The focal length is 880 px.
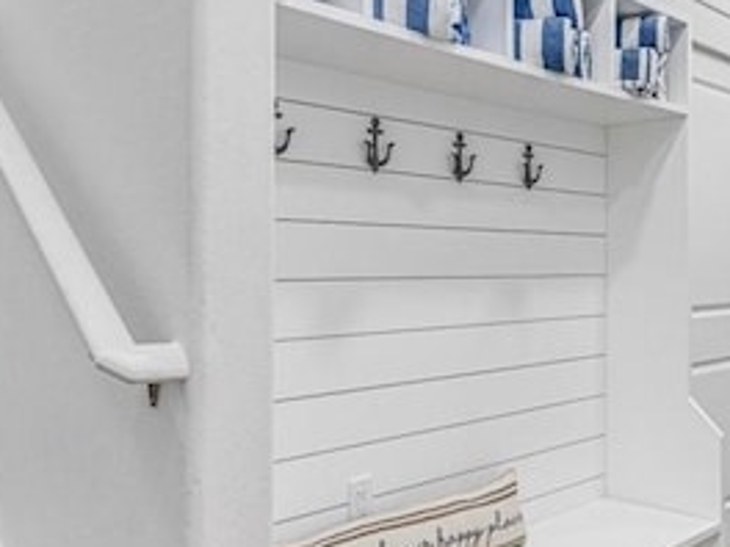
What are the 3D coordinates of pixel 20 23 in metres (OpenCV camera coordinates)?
(-0.56, -0.41, 1.48)

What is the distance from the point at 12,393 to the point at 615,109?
1740mm

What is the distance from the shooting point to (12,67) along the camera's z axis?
1.51 metres

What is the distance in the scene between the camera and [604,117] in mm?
2565

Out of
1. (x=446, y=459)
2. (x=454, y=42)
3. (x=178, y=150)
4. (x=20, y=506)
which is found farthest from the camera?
(x=446, y=459)

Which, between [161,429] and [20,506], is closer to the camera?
[161,429]

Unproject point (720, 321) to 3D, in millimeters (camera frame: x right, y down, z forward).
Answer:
(1413, 194, 3423)

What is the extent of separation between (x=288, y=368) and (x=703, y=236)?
80.9 inches

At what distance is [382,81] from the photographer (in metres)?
2.10

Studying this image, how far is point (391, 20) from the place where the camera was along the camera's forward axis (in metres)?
1.79

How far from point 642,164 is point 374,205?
995mm

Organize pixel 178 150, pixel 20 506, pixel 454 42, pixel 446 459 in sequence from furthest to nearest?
pixel 446 459 > pixel 454 42 > pixel 20 506 > pixel 178 150

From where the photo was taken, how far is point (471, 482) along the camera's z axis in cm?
233

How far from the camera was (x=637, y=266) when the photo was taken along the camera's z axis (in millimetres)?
2644

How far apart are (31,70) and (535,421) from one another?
166 centimetres

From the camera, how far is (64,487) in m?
1.33

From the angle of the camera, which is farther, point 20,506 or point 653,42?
point 653,42

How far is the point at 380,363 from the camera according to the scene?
2.11 metres

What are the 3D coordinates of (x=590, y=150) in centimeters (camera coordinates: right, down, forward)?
(69, -38, 267)

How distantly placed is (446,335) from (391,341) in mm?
200

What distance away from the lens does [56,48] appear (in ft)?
4.49

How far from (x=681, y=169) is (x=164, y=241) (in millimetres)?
1895

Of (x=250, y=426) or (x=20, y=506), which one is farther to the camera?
(x=20, y=506)
